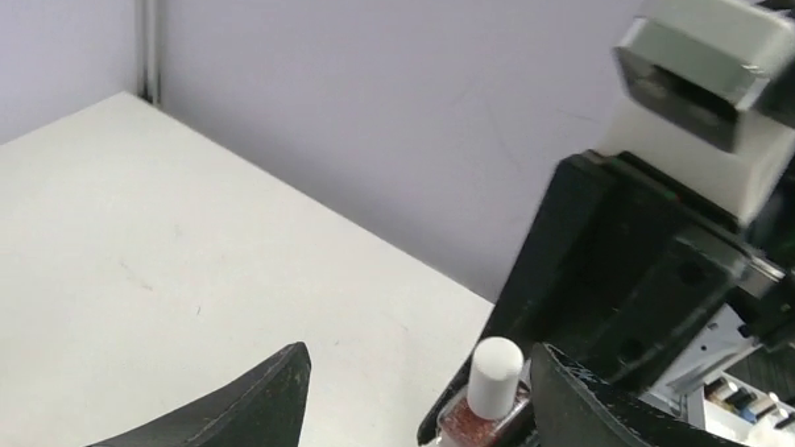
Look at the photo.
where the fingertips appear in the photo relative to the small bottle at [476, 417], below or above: Above.
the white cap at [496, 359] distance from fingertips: 0.028 m.
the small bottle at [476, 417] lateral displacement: 0.020 m right.
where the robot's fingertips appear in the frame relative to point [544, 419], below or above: Above.
